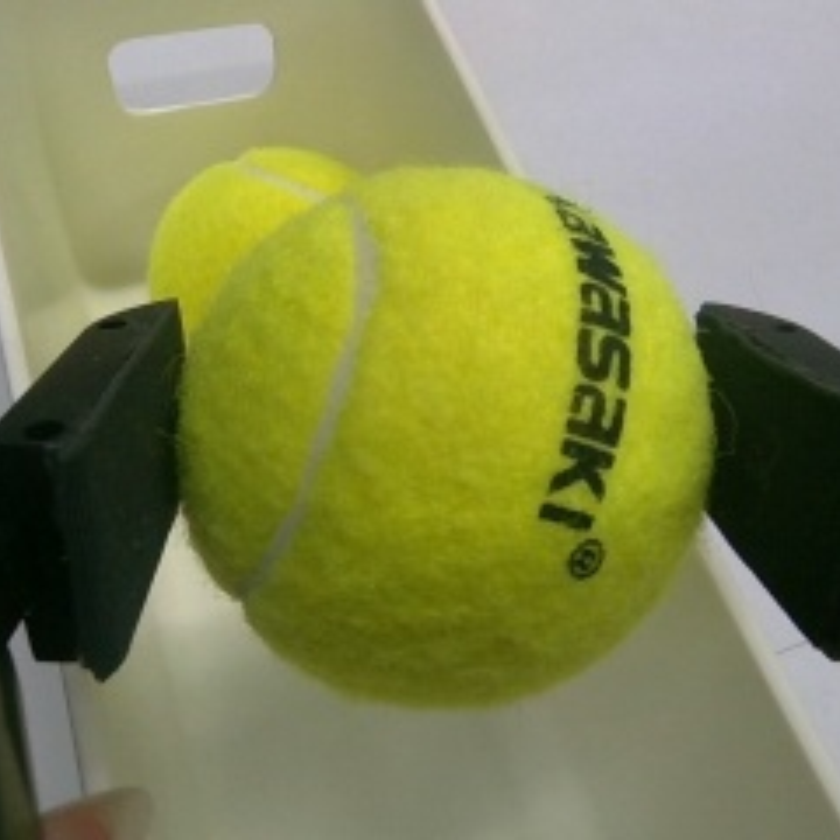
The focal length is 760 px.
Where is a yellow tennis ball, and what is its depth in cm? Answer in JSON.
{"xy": [442, 428], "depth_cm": 6.5}
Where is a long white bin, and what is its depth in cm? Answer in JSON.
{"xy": [29, 106], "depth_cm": 17.6}
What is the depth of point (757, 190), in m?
0.28
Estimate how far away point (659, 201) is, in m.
0.27
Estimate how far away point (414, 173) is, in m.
0.08
